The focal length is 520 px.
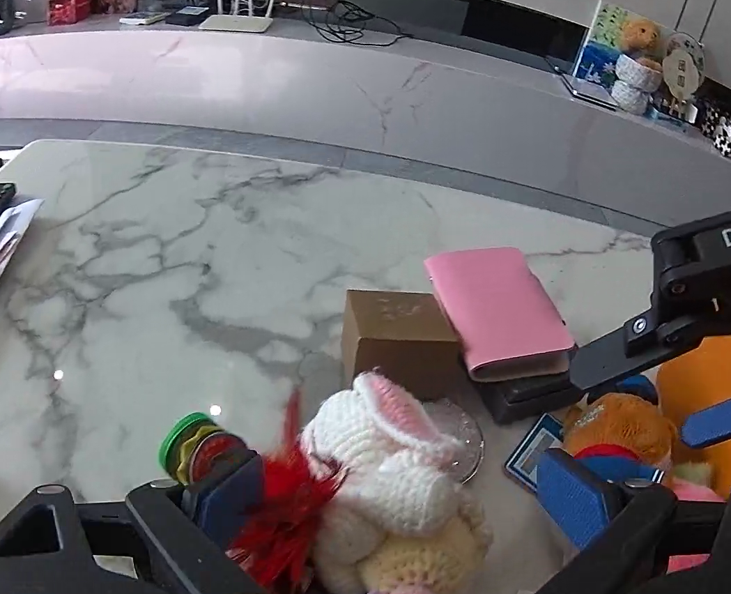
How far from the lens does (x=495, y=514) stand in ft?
0.880

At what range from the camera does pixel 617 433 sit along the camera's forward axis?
25.7 cm

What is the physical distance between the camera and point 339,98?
4.502 feet

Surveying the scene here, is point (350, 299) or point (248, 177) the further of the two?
point (248, 177)

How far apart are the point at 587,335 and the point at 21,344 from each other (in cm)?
43.1

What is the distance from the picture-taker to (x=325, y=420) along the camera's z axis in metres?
0.247

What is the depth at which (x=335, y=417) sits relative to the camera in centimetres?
24.2

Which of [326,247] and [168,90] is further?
[168,90]

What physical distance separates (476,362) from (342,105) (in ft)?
4.084

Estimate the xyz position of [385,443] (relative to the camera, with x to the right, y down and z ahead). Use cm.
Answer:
(0.8, 6.2, 21.4)

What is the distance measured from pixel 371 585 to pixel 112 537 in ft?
0.477

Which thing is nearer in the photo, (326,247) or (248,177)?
(326,247)

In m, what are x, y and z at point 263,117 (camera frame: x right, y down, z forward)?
(-0.300, -0.521, 1.427)

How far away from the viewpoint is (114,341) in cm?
32.1

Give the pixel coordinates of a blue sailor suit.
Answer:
(619, 467)

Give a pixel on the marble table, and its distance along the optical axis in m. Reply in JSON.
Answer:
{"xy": [178, 259], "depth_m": 0.391}

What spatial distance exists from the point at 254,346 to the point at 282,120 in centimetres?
123.1

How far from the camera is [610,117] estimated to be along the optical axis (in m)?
1.295

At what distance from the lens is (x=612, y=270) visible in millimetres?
478
